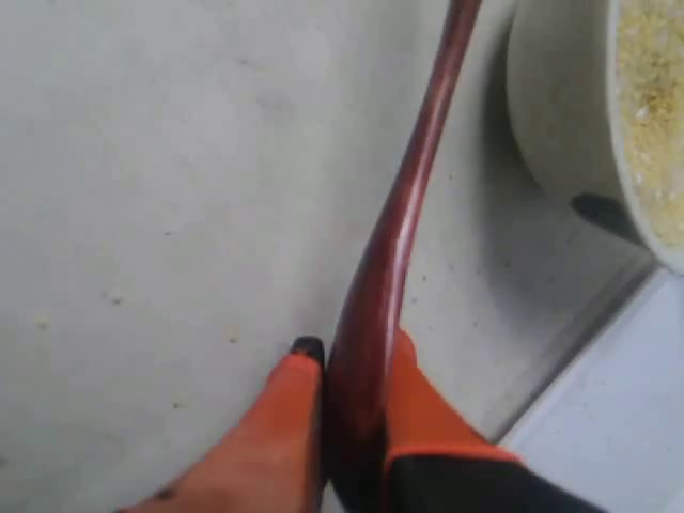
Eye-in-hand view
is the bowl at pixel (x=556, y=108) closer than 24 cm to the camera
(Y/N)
Y
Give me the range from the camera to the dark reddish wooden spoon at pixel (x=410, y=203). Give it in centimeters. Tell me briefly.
It's about 9.7 cm away.
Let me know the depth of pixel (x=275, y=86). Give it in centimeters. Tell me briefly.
Around 13.2 cm.
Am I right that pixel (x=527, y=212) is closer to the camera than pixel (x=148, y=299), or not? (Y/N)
N
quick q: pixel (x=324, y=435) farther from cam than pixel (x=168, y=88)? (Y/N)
N
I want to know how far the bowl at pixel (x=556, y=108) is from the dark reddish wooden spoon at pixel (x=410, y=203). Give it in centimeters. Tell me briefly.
6.4 cm or so.
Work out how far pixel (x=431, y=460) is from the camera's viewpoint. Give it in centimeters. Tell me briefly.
7.0 cm or so.
